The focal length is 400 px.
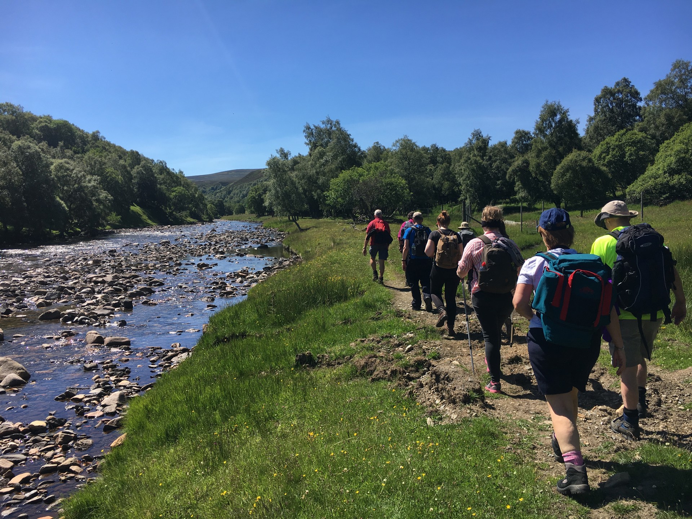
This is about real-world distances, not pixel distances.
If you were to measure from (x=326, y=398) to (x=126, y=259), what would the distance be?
1343 inches

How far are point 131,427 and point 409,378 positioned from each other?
18.8 ft

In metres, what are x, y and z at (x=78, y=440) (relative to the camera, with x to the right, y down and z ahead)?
(-5.47, 3.71, 8.24)

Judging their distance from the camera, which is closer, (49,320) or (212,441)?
(212,441)

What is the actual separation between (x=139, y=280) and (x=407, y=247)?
2138cm

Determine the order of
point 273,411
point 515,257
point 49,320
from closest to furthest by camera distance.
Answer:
point 515,257
point 273,411
point 49,320

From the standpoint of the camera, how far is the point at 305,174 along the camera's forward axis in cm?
7844

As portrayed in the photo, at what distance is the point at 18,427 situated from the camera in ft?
28.4

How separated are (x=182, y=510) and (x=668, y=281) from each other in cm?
648

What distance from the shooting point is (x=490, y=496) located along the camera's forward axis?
3.91 m

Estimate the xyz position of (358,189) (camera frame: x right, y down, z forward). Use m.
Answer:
(1.79, -10.38, 59.62)

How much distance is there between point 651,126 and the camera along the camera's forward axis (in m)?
63.8

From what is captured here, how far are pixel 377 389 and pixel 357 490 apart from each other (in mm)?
2818

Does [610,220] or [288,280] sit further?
[288,280]

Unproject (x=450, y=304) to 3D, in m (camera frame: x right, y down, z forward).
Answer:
(2.29, 0.98, 8.79)

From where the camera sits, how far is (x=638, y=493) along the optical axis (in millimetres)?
3660

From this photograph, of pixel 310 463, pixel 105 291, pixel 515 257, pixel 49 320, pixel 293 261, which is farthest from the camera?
pixel 293 261

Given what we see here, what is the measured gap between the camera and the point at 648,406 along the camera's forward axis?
17.6 feet

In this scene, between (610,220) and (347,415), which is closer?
(610,220)

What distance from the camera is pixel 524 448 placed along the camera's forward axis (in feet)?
15.3

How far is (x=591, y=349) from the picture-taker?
3859 millimetres

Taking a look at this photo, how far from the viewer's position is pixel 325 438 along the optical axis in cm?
569

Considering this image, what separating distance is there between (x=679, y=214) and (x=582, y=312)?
118ft
